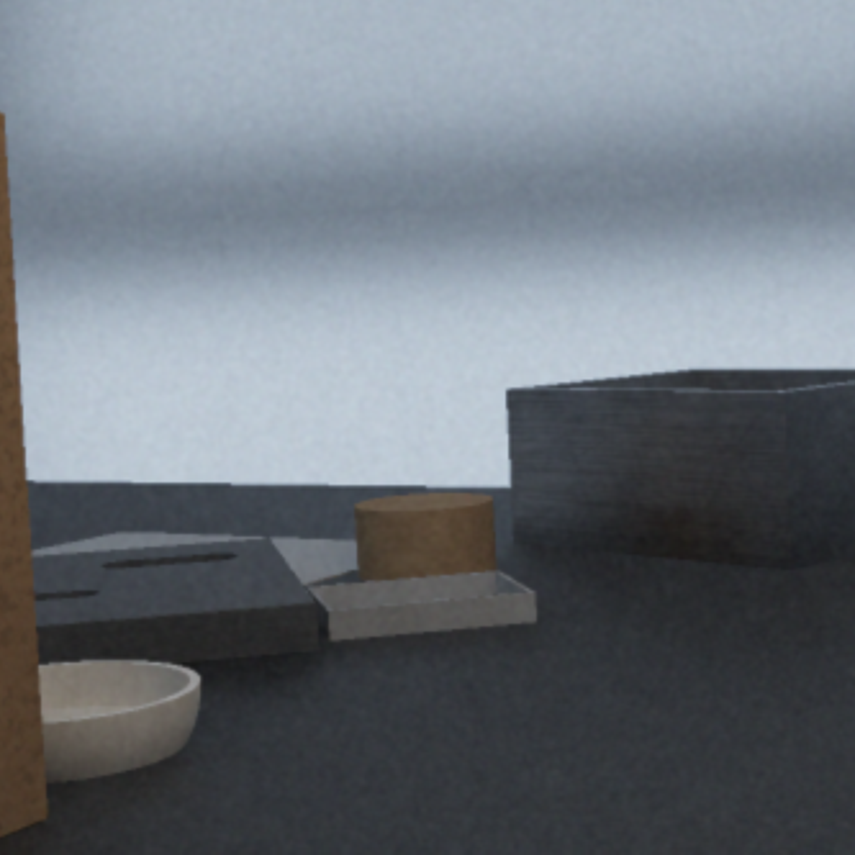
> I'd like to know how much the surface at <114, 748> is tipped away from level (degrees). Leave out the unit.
73
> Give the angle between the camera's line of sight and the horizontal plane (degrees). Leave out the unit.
5
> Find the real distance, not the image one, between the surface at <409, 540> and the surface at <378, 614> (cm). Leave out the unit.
11.4
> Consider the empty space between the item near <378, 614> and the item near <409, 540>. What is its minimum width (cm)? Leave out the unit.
4.9
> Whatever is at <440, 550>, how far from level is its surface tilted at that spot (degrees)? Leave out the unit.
90
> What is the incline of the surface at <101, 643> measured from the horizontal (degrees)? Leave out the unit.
90
